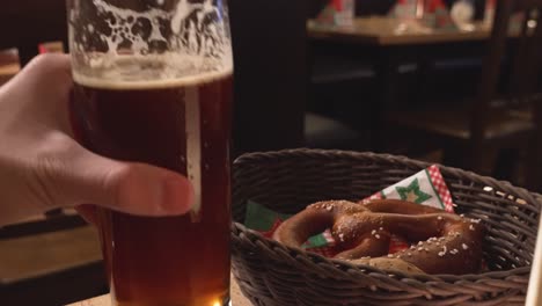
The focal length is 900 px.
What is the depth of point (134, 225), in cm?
51.9
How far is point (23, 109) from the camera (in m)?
0.516
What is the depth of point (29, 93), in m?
0.532
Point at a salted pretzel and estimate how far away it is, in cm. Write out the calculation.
Pixel: (385, 223)
Endpoints: (283, 223), (480, 246)
Size in pixels = √((480 − 283)² + (246 − 223)²) = 198 px
Real size ≈ 14.5 cm
Distance from the camera = focal length × real size ÷ size in pixels = 900 × 14.5 ÷ 198 = 65.9 cm
